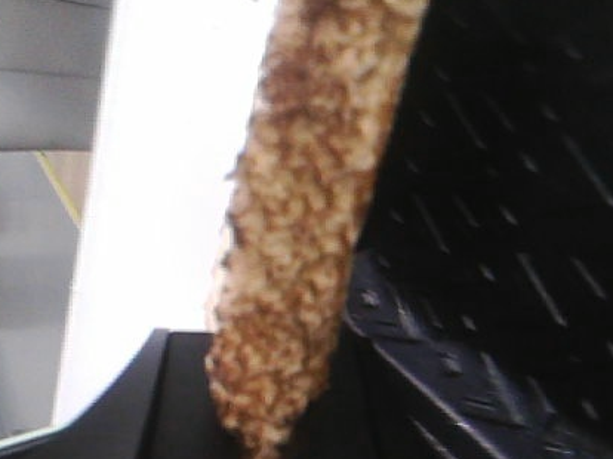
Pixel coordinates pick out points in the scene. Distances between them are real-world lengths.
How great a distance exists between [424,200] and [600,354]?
2.17 inches

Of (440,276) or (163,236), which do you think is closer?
(440,276)

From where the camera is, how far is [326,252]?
85mm

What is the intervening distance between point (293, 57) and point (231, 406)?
0.140ft

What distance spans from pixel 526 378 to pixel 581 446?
0.016 metres

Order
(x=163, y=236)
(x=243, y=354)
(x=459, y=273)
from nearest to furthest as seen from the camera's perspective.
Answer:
(x=243, y=354), (x=459, y=273), (x=163, y=236)

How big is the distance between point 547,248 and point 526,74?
0.036 metres

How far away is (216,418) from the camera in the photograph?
0.296 ft

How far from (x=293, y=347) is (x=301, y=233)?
0.046ft

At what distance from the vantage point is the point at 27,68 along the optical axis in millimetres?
1145

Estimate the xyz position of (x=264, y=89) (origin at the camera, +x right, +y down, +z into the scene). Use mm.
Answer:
(-5, -16, 83)

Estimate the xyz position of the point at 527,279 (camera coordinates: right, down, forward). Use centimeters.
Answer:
(4.5, 1.0, 15.3)

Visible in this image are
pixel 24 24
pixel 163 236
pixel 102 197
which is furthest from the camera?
pixel 24 24

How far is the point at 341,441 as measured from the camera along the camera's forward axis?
85 mm

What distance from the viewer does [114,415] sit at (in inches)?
3.27

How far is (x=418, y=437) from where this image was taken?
0.087 metres

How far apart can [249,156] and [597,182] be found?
8.2 cm

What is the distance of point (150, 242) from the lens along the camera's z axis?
1.481ft

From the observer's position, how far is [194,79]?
15.81 inches

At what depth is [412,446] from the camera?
85mm

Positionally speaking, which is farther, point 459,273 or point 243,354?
point 459,273

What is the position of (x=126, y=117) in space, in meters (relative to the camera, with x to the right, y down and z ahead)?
(-0.122, -0.076, 0.486)

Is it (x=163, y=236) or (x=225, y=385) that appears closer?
(x=225, y=385)
